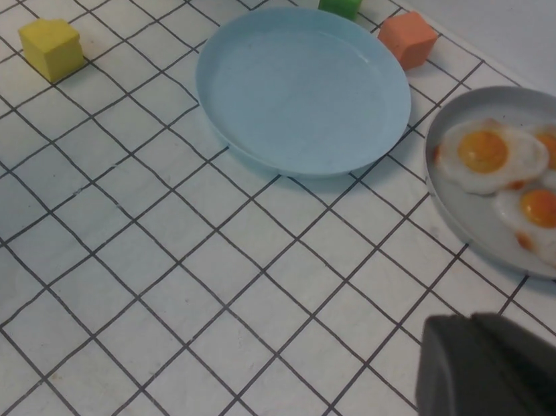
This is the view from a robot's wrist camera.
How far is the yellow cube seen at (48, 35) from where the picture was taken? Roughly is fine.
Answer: 50 cm
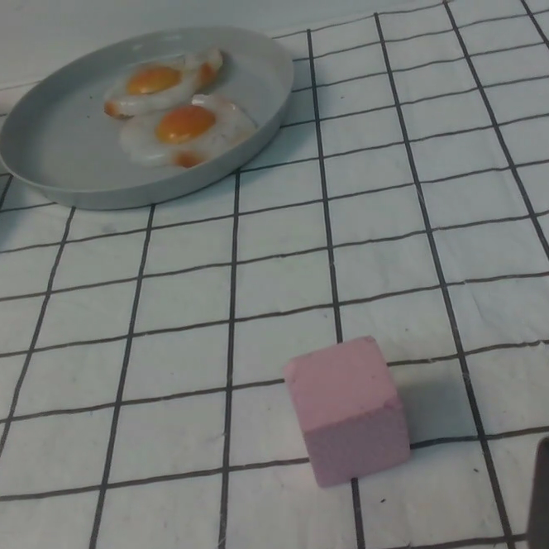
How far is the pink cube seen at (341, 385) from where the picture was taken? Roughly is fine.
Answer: 25 cm
